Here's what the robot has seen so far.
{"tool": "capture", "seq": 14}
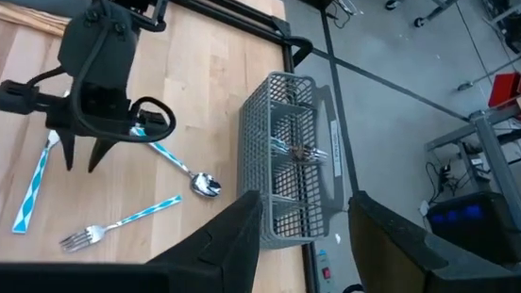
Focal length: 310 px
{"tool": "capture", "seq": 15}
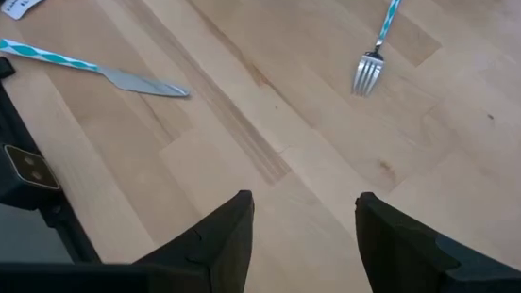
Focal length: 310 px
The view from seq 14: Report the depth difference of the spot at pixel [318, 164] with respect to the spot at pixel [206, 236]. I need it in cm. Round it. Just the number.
45
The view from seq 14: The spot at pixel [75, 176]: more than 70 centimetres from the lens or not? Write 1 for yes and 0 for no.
0
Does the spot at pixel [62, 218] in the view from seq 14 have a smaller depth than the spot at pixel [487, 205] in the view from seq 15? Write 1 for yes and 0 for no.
0
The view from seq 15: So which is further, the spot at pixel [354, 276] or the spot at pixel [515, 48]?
spot at pixel [515, 48]
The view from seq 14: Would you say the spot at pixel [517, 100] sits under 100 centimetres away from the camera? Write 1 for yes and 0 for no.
0
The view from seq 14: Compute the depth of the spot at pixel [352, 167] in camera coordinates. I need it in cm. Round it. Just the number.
207
